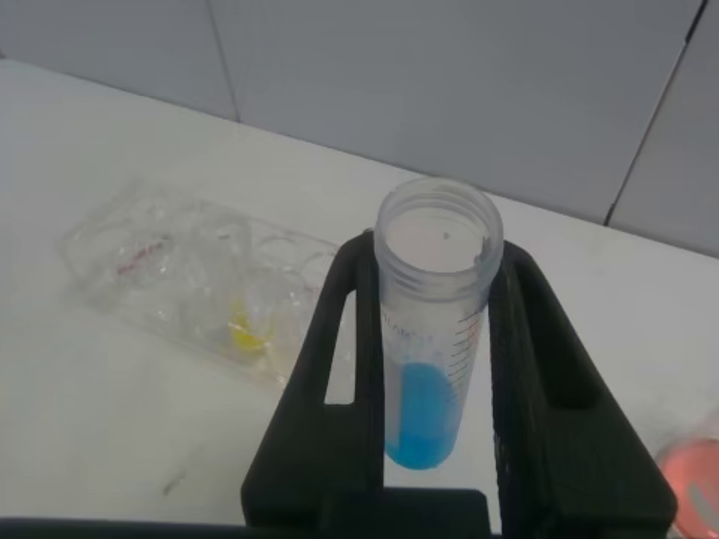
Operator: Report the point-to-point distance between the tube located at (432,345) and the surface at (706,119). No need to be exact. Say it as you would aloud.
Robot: Three hundred twenty-seven millimetres
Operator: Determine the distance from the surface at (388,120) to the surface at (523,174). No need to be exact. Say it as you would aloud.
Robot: One hundred thirty-four millimetres
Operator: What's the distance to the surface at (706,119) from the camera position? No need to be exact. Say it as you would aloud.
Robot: Three hundred twenty-three millimetres
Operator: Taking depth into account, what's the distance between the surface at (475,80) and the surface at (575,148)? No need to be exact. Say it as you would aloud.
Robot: Ninety-nine millimetres
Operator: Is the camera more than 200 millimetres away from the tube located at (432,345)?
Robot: No
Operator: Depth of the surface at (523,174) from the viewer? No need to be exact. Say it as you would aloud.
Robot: Four hundred twenty-seven millimetres
